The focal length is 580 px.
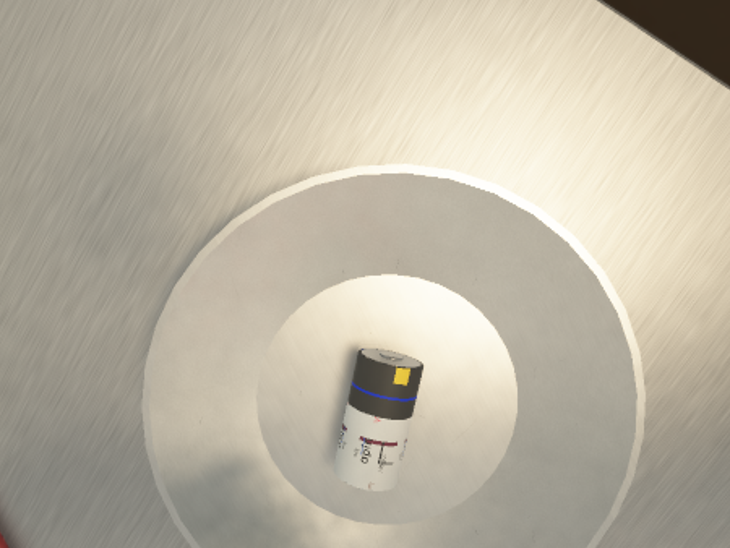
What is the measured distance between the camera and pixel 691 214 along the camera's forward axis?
23.9cm

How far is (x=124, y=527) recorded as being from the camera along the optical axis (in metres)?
0.247

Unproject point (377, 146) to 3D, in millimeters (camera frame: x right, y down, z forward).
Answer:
(4, -49, 234)

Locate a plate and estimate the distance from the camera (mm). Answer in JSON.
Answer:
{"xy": [484, 415], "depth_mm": 241}

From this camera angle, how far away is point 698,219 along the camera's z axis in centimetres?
23.9

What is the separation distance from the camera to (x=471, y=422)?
0.241 meters

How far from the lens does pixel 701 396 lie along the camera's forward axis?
9.68 inches

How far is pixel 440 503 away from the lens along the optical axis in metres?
0.244

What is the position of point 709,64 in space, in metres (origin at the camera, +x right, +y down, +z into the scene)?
(0.489, -0.296, 0.890)

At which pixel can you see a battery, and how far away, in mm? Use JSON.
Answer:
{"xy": [377, 419], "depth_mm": 214}

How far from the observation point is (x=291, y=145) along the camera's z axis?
0.234m

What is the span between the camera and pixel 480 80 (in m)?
0.233
